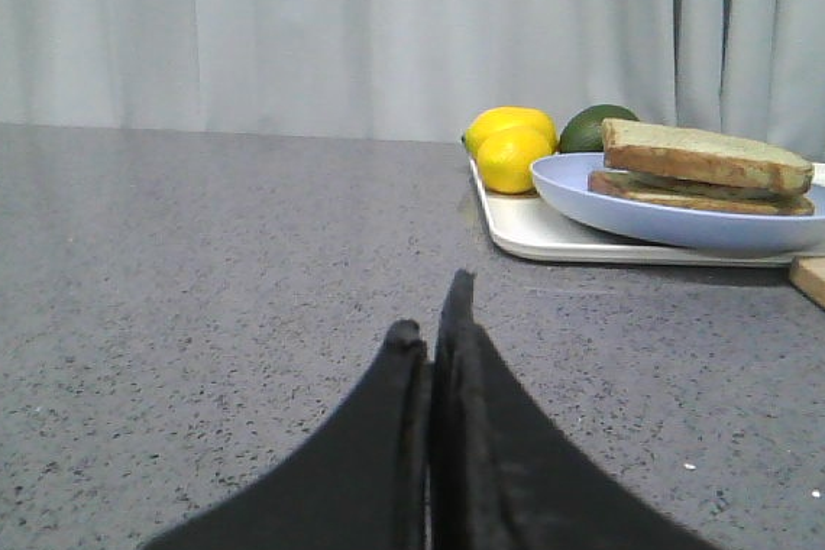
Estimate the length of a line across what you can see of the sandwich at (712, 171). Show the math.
Actual span ≈ 13.8 cm
Edges: (603, 157), (811, 184)
Span in the image = √((811 − 603)² + (184 − 157)²) = 210 px
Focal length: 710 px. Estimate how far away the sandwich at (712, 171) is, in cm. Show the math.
Depth = focal length × actual span ÷ span in the image = 710 × 13.8 ÷ 210 = 46.7 cm
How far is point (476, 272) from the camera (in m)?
0.438
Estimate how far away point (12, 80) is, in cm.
75.0
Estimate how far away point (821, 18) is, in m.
0.771
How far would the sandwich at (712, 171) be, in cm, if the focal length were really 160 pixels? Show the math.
Depth = focal length × actual span ÷ span in the image = 160 × 13.8 ÷ 210 = 10.5 cm
